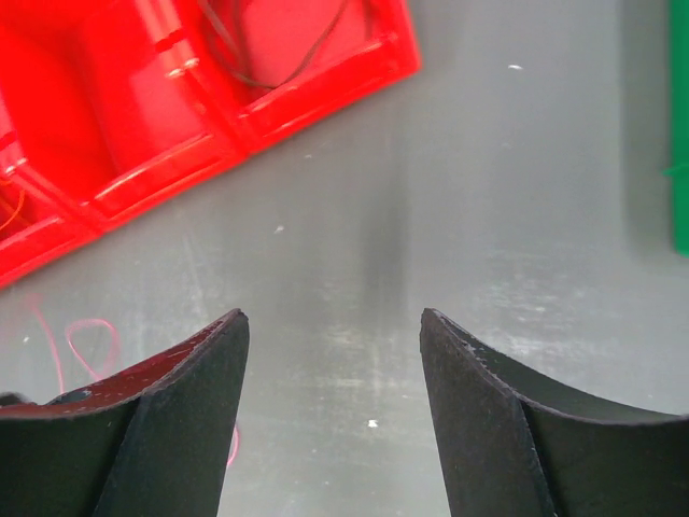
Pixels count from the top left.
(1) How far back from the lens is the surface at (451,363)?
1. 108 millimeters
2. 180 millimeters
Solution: 1
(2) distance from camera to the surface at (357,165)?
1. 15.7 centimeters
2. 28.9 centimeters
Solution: 2
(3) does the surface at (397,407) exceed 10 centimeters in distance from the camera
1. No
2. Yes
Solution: 2
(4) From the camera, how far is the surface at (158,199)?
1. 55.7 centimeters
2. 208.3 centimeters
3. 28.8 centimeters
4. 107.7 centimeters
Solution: 3
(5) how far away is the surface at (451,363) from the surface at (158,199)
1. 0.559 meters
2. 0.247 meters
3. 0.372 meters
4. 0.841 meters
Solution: 2
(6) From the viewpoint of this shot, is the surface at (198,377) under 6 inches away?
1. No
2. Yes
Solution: 2
